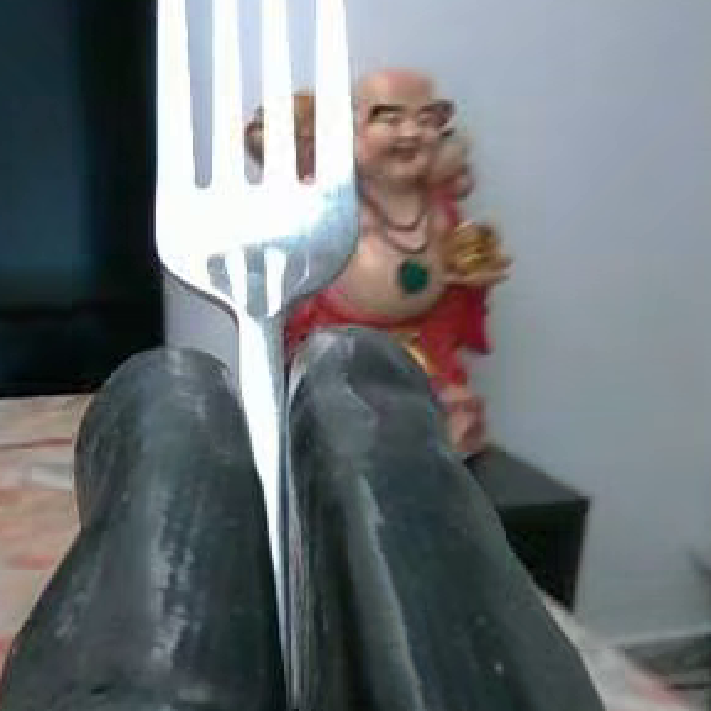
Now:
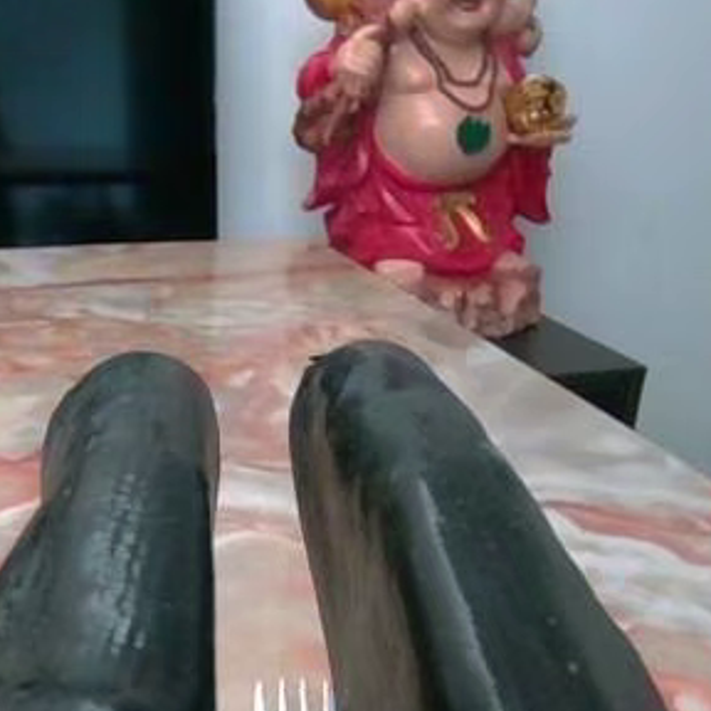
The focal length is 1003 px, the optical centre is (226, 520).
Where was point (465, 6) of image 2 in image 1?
[400, 157]
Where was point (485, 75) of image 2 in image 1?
[422, 219]
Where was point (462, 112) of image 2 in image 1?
[402, 255]
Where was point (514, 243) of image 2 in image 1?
[457, 376]
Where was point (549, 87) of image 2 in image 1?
[483, 232]
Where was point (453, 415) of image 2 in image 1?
on the gripper
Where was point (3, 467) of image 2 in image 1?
out of view
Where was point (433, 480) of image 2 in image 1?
on the gripper
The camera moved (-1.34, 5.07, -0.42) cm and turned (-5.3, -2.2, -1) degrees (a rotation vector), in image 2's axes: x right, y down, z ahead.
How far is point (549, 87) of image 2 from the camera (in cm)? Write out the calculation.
Match in image 1: (483, 232)
Lens distortion: small
Without the rotation = (483, 232) rotated by (5.3, 2.2, 1) degrees = (539, 130)
Parallax in y = 130 − 87 = 43 px
Pixels from centre = 130 − 520 = -390 px
Depth = (focal length × move down − pixels from centre × move ahead) ÷ parallax = (1003 × 5.07 − (-390) × (-0.42)) ÷ 43 = (5085.21 − 163.8) ÷ 43 = 4921.41 ÷ 43 = 114.5 cm
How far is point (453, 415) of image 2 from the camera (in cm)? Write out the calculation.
Match in image 1: it moves with the camera, so can't triangulate
Depth ≈ 8.6 cm
